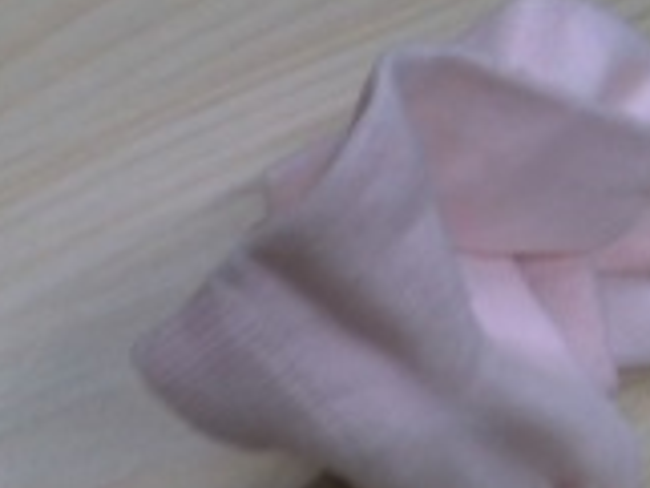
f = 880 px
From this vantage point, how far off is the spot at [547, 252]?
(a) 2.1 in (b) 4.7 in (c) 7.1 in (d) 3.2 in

c

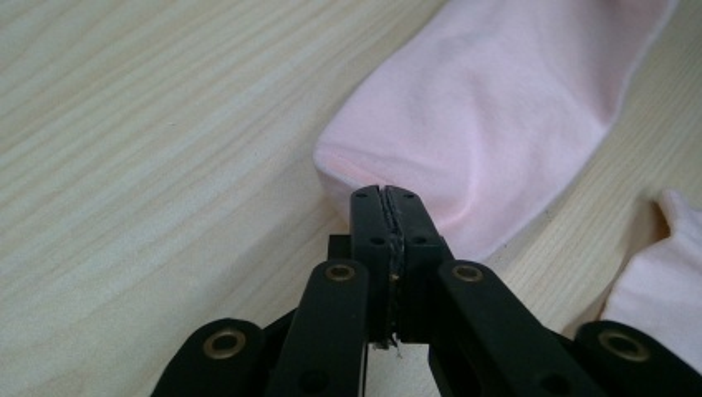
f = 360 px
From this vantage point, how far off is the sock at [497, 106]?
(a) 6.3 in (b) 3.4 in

a

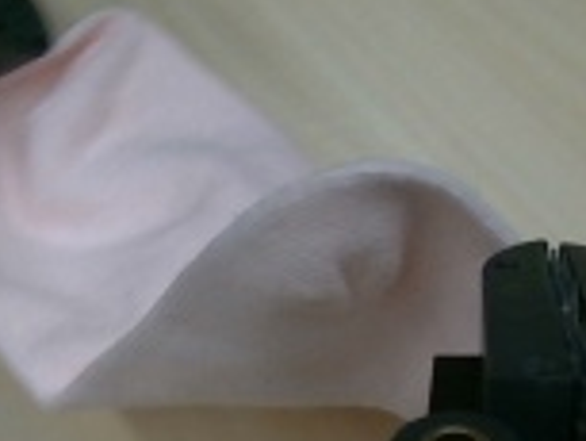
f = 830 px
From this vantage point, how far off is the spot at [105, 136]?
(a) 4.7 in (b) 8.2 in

b

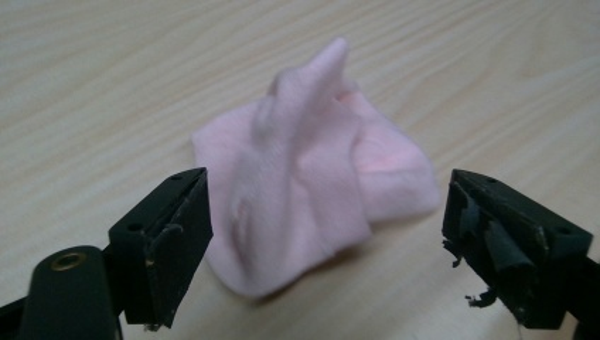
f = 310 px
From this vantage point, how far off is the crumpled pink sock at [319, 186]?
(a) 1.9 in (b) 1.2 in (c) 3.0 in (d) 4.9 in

d

